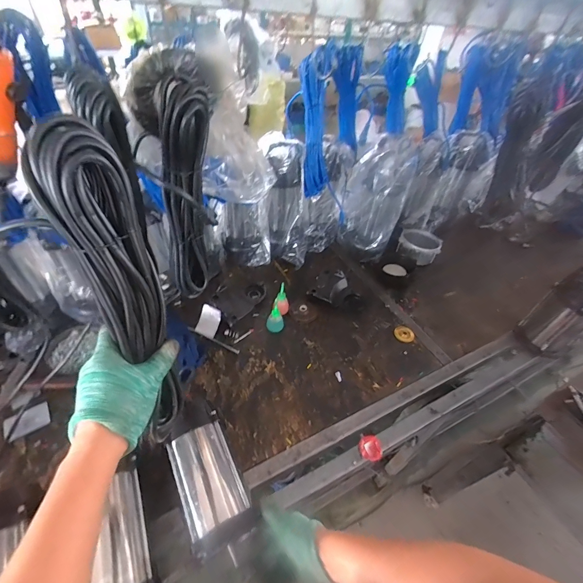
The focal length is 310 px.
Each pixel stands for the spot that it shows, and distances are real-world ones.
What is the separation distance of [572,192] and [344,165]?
1295 mm

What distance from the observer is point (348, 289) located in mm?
1024

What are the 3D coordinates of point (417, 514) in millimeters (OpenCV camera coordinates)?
(535, 943, 1332)

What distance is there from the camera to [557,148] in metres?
1.027

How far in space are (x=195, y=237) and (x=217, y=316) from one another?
0.394m

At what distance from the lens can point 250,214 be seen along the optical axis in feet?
3.327

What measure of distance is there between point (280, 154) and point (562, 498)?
1215 millimetres

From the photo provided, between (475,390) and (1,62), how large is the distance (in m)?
1.099

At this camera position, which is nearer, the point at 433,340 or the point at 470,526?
the point at 433,340

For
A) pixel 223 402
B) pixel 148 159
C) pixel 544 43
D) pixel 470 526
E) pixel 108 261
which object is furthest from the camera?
pixel 470 526

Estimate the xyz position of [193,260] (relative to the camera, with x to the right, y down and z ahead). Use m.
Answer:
(-0.181, -0.056, 0.580)

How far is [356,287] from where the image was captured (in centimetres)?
113.1

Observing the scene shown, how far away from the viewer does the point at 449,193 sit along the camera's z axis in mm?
1311

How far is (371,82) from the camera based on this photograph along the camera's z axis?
107.4 cm

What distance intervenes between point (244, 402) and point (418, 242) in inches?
34.69

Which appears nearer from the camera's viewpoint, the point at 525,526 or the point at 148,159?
the point at 148,159

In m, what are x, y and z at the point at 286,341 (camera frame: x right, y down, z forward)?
(-0.014, 0.145, 0.919)

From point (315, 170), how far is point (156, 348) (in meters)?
0.802

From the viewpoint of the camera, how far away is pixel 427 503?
1323mm

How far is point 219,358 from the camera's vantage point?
867mm

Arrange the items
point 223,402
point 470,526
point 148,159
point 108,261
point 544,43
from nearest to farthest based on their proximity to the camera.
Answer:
point 108,261 → point 148,159 → point 223,402 → point 544,43 → point 470,526

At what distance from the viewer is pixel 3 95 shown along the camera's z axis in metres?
0.338

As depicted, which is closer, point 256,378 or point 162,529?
point 162,529
